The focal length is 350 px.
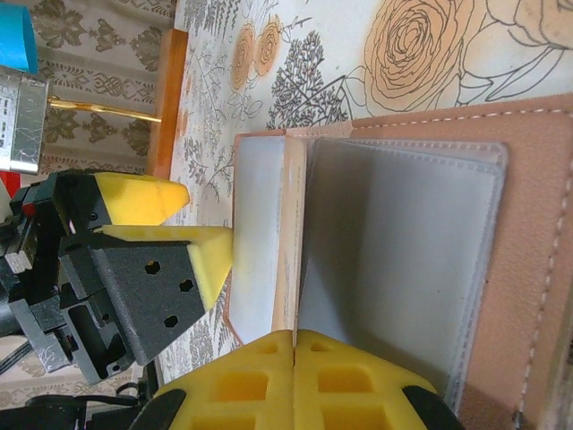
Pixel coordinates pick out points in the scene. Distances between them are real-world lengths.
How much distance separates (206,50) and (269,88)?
164mm

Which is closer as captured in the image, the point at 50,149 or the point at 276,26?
the point at 276,26

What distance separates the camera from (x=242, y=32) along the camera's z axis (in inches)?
8.56

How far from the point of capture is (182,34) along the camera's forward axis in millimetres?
391

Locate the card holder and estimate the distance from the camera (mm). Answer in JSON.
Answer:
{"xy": [528, 224], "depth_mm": 58}

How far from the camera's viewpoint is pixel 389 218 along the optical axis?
8.6 centimetres

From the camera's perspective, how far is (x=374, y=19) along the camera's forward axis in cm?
10.4

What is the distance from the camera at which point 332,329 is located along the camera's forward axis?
10.6 centimetres

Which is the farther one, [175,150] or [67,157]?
[67,157]

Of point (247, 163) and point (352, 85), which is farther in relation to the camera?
point (247, 163)

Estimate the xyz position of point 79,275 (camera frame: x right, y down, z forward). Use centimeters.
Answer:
(-8.0, 2.3, 13.1)

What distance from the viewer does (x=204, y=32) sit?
0.314 metres

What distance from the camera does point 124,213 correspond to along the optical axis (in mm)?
245

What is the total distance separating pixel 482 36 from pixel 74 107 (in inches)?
17.54

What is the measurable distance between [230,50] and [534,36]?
0.209 meters

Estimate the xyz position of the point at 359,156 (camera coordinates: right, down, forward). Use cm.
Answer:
(2.0, -1.6, 9.8)

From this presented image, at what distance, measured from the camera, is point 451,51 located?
79 mm

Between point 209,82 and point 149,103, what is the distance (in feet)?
1.192
